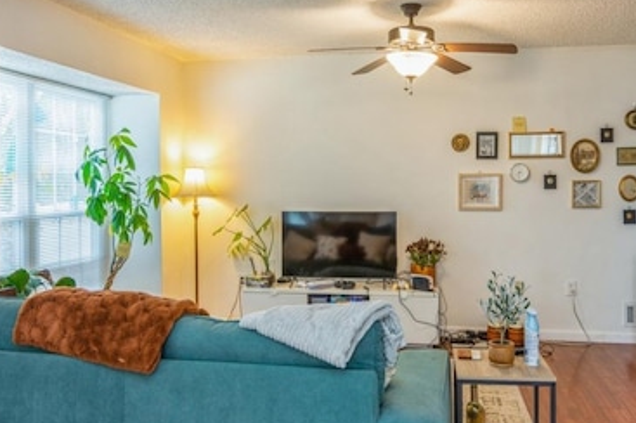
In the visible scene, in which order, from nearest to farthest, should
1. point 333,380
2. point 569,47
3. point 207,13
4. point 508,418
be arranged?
point 333,380 → point 508,418 → point 207,13 → point 569,47

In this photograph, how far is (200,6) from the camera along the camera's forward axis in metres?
3.85

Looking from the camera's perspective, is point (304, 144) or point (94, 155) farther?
point (304, 144)

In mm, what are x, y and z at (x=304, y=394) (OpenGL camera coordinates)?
(-42, -626, -2081)

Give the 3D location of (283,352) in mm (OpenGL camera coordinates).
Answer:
(-117, -497, -2138)

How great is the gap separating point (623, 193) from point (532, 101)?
3.52 ft

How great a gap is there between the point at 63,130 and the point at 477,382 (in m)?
3.71

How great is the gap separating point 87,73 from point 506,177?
3400mm

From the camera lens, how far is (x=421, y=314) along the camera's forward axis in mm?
4824

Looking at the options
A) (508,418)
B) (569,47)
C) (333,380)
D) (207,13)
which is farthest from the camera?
(569,47)

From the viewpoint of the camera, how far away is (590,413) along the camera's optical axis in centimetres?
342

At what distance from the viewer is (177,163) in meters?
5.51

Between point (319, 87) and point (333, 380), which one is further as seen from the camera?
point (319, 87)

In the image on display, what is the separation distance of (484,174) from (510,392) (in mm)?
1990

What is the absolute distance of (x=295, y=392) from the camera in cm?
209

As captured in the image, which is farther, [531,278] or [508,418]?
[531,278]

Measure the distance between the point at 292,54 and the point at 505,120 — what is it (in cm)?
198

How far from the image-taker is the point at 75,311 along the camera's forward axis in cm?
233

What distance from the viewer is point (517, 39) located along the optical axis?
454 centimetres

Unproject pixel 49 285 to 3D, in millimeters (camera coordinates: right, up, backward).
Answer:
(-1637, -445, -3800)

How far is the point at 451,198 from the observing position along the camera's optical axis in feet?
16.8

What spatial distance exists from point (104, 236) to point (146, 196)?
1.83 feet

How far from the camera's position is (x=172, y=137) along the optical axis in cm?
542
